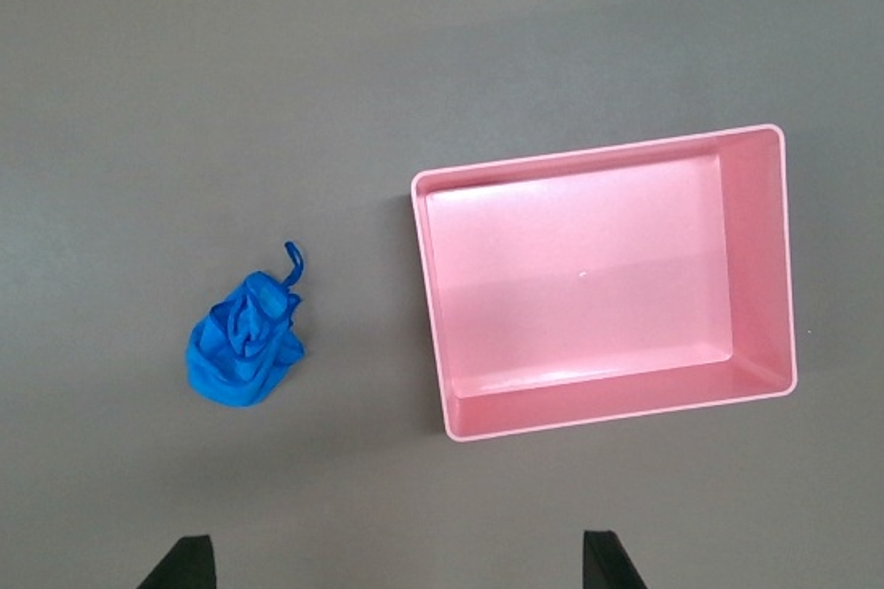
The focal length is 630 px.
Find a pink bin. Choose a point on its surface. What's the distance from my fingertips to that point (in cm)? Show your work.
Where the fingertips would meet: at (399, 544), depth ≈ 16.4 cm
Pink bin: at (452, 412), depth ≈ 60.5 cm
Forward = object depth - fingertip depth = 60.5 - 16.4 = 44.1 cm
Right of the fingertips ≈ 2.2 cm
Down from the fingertips ≈ 3.2 cm
Total distance = √(forward² + right² + down²) = √(44.1² + 2.2² + 3.2²) = 44.3 cm
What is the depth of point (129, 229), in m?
0.63
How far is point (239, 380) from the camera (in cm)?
62.0
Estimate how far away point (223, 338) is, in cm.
60.9
